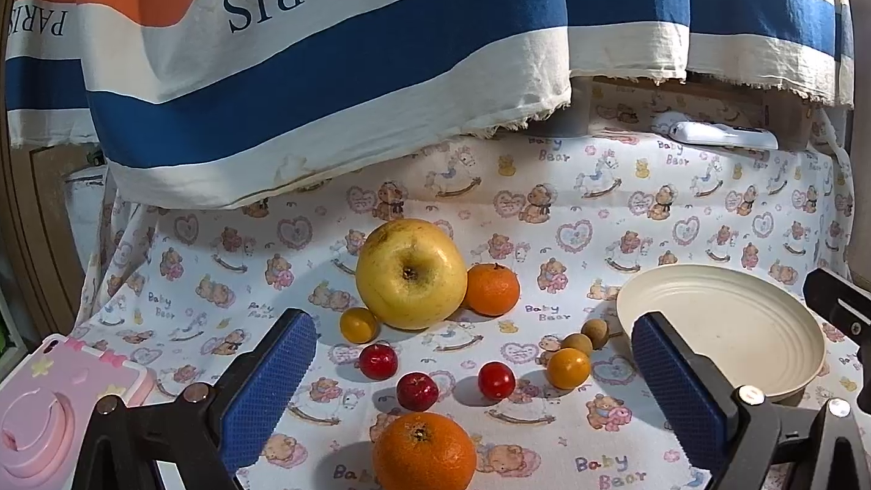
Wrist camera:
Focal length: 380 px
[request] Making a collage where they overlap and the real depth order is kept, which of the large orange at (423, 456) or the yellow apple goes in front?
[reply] the large orange
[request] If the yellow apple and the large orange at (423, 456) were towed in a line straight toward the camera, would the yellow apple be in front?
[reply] no
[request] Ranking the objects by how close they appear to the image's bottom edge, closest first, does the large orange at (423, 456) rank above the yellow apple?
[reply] yes
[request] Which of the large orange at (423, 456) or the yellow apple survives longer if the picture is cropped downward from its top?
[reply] the large orange
